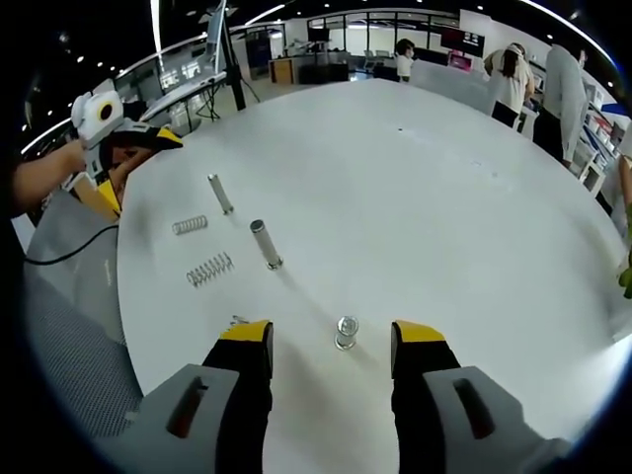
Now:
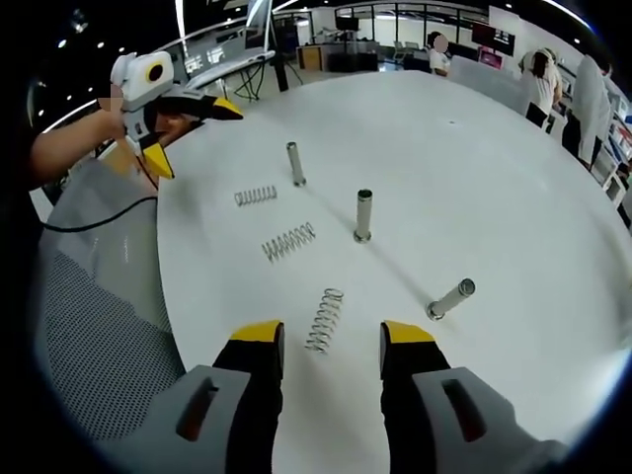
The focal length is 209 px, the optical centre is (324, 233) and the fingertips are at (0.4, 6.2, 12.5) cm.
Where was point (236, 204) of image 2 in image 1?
[175, 234]
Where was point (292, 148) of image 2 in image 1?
[214, 180]
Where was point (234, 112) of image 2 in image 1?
[175, 141]
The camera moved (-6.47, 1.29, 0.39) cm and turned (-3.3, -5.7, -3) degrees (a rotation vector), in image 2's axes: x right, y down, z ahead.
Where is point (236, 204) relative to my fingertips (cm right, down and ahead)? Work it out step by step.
Match in image 1: (175, 234)
Lens distortion: too large to triangulate
Estimated depth ~ 24.6 cm
Right of the camera ~ -11.2 cm
Down from the camera ~ -3.6 cm
Offset = (right, down, depth) - fingertips = (-11.2, -3.6, 24.6) - (0.4, 6.2, 12.5) = (-11.6, -9.8, 12.1) cm
Would closing now pinch that exact spot? no
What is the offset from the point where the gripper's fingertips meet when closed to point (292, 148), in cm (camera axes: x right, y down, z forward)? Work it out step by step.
Match in image 1: (214, 180)
Lens distortion: too large to triangulate
Estimated depth ~ 21.1 cm
Right of the camera ~ -3.5 cm
Down from the camera ~ -9.1 cm
Offset = (right, down, depth) - fingertips = (-3.5, -9.1, 21.1) - (0.4, 6.2, 12.5) = (-3.9, -15.3, 8.6) cm
Would closing now pinch that exact spot? no
